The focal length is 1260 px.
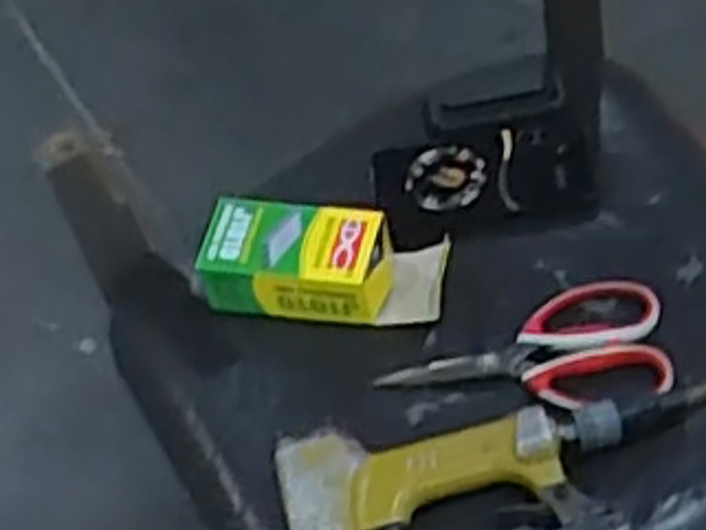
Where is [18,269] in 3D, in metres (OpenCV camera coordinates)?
(-0.386, 0.006, 1.501)

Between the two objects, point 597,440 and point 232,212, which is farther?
point 232,212

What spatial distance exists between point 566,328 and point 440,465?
13.3 cm

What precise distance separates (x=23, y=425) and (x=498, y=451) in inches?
32.47

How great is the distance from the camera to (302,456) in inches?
30.10

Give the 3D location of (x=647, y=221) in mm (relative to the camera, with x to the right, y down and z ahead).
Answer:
(203, -30, 855)

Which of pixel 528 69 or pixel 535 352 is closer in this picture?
pixel 535 352

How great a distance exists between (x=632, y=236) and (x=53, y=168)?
0.40 meters

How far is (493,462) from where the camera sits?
752 mm

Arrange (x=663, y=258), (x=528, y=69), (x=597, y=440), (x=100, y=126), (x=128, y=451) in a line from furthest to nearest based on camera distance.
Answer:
(x=100, y=126), (x=128, y=451), (x=528, y=69), (x=663, y=258), (x=597, y=440)

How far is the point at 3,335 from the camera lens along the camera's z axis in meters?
1.55

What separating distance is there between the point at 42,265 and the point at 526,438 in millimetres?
887

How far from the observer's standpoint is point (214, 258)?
2.854 feet

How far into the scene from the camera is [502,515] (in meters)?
0.74

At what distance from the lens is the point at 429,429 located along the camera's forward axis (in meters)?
0.80

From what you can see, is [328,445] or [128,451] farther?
[128,451]

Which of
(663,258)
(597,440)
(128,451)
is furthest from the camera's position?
(128,451)

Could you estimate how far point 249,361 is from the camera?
88.3 centimetres

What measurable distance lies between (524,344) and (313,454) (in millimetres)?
158

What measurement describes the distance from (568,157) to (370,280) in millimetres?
178

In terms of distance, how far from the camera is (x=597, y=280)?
2.733ft

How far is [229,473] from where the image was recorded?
0.86 metres

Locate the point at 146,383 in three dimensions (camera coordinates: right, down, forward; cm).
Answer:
(-14.8, 8.6, 92.1)
